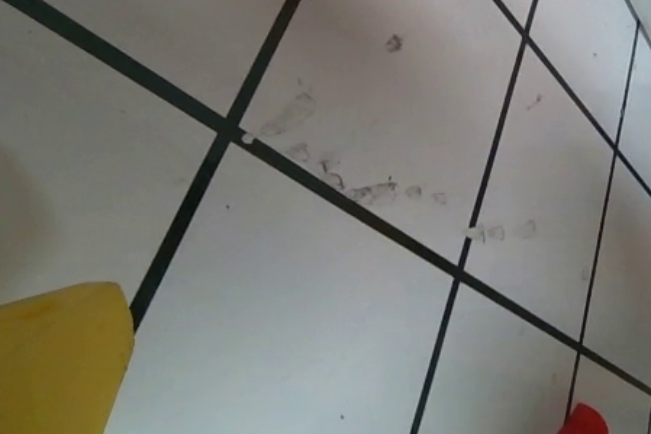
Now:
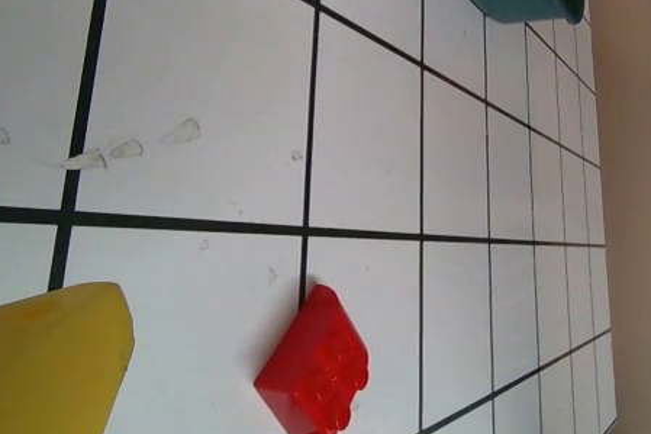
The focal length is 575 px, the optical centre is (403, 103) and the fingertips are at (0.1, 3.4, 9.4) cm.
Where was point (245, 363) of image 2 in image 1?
out of view
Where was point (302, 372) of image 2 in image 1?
out of view
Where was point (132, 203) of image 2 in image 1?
[491, 277]
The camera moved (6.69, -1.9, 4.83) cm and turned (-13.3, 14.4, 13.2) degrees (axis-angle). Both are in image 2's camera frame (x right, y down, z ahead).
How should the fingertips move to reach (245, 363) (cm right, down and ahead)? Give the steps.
In image 1: out of view, so can't triangulate
Estimated depth ≈ 20.0 cm
Right of the camera = (x − centre x) × depth / focal length = (245 − 403) × 20.0 / 575 = -5.5 cm
Down from the camera = (y − centre y) × depth / focal length = (363 − 103) × 20.0 / 575 = 9.0 cm
From the fingertips = (right, down, depth) − fingertips = (-5.5, 9.0, 20.0) − (0.1, 3.4, 9.4) = (-5.6, 5.6, 10.6) cm
Between the fingers? no
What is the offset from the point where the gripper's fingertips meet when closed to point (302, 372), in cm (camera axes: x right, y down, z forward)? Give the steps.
In image 1: out of view, so can't triangulate
Estimated depth ≈ 20.1 cm
Right of the camera = (x − centre x) × depth / focal length = (302 − 403) × 20.1 / 575 = -3.5 cm
Down from the camera = (y − centre y) × depth / focal length = (372 − 103) × 20.1 / 575 = 9.4 cm
From the fingertips = (right, down, depth) − fingertips = (-3.5, 9.4, 20.1) − (0.1, 3.4, 9.4) = (-3.6, 6.0, 10.7) cm
Between the fingers? no
